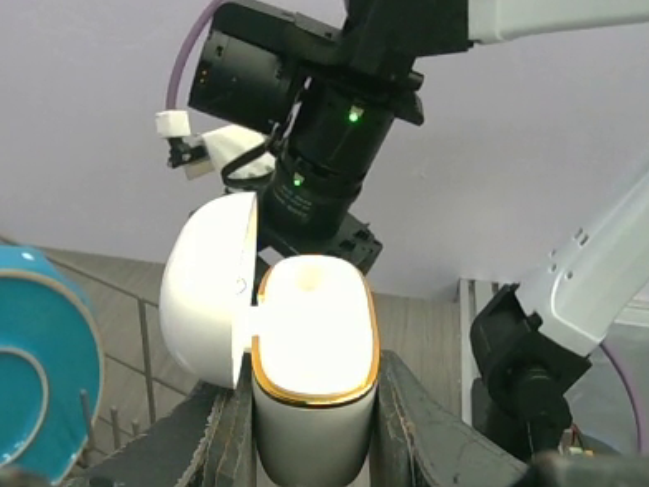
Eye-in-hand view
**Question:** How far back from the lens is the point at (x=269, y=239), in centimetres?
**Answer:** About 42.5 cm from the camera.

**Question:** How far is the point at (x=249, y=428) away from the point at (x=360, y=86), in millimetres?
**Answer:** I get 294 mm.

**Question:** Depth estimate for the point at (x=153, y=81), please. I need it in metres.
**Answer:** Its depth is about 0.782 m.

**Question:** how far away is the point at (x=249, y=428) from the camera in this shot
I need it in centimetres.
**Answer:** Somewhere near 10.7 cm.

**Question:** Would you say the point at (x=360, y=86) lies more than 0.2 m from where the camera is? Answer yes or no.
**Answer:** Yes.

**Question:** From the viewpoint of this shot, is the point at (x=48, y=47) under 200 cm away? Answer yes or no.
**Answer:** Yes.

